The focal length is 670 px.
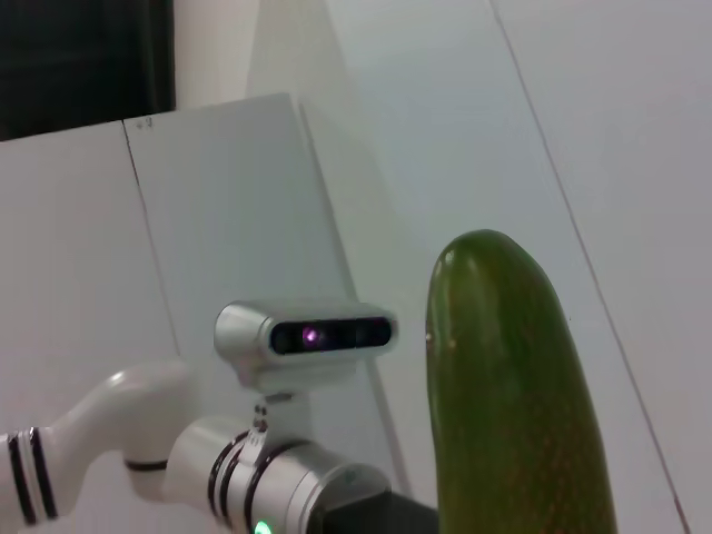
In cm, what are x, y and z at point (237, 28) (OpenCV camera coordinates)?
(-31.5, -60.2, 169.0)

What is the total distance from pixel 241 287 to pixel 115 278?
0.24 meters

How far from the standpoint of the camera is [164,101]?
3241 mm

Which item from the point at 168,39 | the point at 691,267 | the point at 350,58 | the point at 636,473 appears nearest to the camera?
the point at 691,267

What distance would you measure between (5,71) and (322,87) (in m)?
2.93

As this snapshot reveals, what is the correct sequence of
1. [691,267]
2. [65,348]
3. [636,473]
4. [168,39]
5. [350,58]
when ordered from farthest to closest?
[168,39]
[65,348]
[350,58]
[636,473]
[691,267]

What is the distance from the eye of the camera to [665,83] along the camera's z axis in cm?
50.3

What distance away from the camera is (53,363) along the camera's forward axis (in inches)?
50.55

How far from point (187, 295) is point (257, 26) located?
0.64 metres

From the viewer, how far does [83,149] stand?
1.34m

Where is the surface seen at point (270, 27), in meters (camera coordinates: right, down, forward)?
(-0.198, -0.515, 1.438)

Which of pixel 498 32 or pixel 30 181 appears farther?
pixel 30 181

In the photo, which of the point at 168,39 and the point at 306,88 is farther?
the point at 168,39

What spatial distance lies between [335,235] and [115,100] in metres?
2.77

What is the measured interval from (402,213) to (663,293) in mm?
506

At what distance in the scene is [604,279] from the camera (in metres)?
0.61

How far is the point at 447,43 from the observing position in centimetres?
77.5

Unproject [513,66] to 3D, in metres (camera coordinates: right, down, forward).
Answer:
(0.148, -0.201, 0.669)

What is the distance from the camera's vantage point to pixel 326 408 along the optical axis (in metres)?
1.34

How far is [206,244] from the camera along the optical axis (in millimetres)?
1354

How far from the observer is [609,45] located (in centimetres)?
54.4

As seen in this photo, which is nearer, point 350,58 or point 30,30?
point 350,58

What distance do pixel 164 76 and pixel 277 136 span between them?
2.01 m
